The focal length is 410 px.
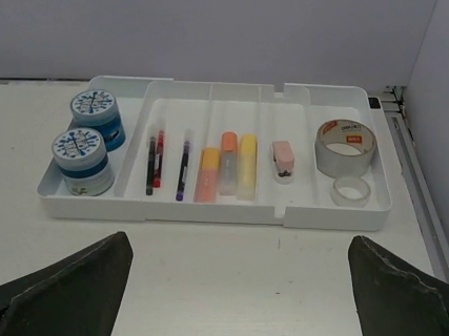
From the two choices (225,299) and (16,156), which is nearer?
(225,299)

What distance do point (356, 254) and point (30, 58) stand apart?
0.793 meters

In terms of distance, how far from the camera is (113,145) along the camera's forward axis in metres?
0.632

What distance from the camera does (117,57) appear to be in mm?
771

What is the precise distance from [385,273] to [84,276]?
3.22 inches

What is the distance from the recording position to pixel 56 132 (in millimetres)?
677

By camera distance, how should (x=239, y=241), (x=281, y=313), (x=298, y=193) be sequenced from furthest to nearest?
1. (x=298, y=193)
2. (x=239, y=241)
3. (x=281, y=313)

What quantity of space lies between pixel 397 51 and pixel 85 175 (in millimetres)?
556

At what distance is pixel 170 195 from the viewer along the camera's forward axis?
56.8 centimetres

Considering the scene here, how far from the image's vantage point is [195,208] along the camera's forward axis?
0.519m

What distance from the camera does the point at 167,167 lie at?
0.608m

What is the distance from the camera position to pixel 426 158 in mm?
643

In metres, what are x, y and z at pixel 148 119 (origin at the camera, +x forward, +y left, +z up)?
(0.686, 0.121, 0.078)

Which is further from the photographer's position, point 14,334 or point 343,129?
point 343,129

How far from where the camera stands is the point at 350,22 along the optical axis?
68.8cm

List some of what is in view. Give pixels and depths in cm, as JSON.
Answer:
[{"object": "pink eraser", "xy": [284, 158], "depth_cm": 56.2}, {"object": "metal rail", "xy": [424, 205], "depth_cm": 57.4}, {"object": "white divided tray", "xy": [214, 216], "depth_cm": 52.8}]

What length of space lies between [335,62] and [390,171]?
0.246 m

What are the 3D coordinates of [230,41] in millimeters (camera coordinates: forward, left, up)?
(731, -12, 218)
